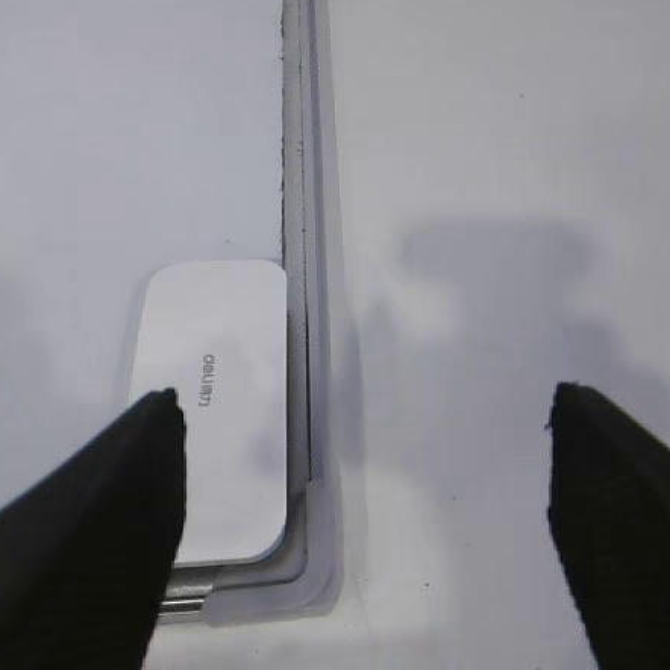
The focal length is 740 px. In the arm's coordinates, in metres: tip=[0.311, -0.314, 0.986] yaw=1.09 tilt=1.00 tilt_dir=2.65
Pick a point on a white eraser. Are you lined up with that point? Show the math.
White eraser: at (211, 343)
Spot straight below the gripper: (347, 621)
Gap right in the image: about -0.055 m
Gap up in the image: about 0.097 m
Image right, in the arm's axes = (cos(yaw), sin(yaw)) = (cos(1.09), sin(1.09)) = (0.462, 0.887)
Image up, in the arm's axes = (-sin(yaw), cos(yaw)) = (-0.887, 0.462)
Move = gap right * image right + gap up * image up = -0.055 * (0.462, 0.887) + 0.097 * (-0.887, 0.462) = (-0.111, -0.004) m
Target = tip + move = (0.311, -0.314) + (-0.111, -0.004) = (0.200, -0.318) m
Distance to move = sqrt((-0.111)^2 + (-0.004)^2) = 0.111 m
Lined up (within 0.02 m)? 0.111 >= 0.02, so no
